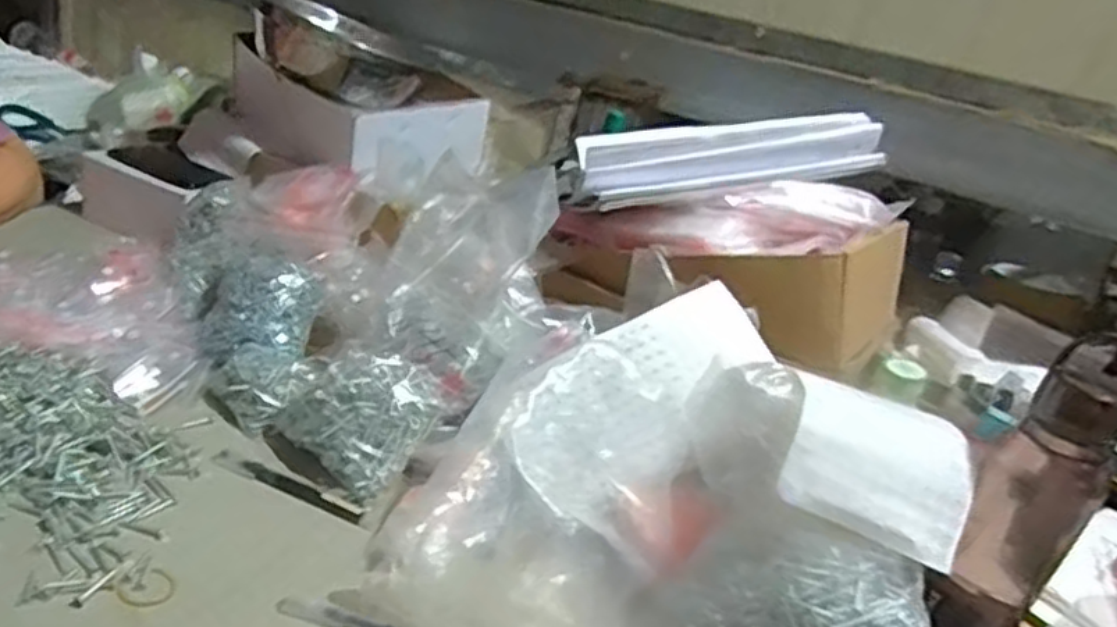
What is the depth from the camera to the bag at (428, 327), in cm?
71.4
